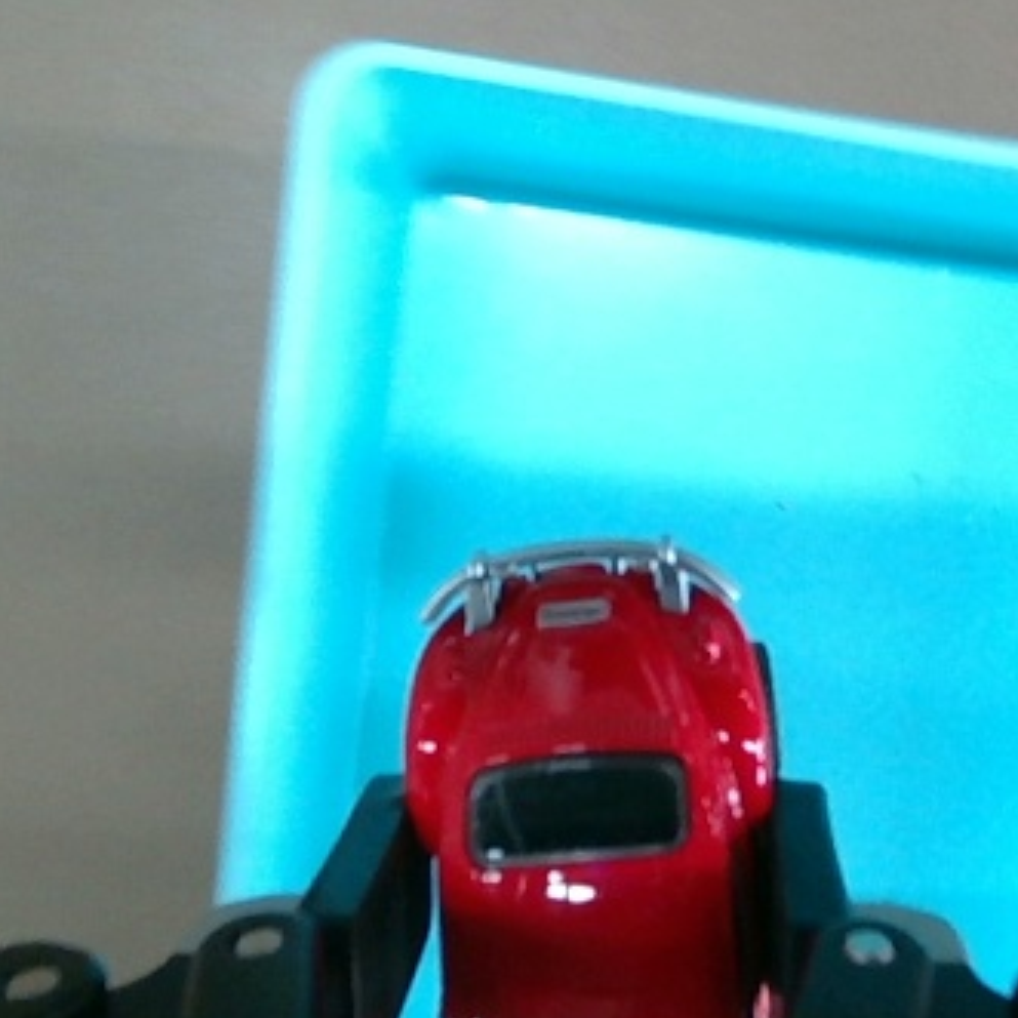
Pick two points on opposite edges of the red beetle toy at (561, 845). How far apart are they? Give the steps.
True size ≈ 3.8 cm
Opposite edges: (425, 845), (755, 845)
Apparent size = 755 - 425 = 330 px
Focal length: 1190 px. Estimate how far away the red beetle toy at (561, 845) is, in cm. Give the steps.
Distance = focal length · true size / apparent size = 1190 · 3.8 / 330 = 13.7 cm
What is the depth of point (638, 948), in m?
0.13
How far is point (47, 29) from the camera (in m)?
0.30
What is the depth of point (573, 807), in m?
0.13
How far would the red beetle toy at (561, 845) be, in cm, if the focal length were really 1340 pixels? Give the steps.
Distance = focal length · true size / apparent size = 1340 · 3.8 / 330 = 15.4 cm
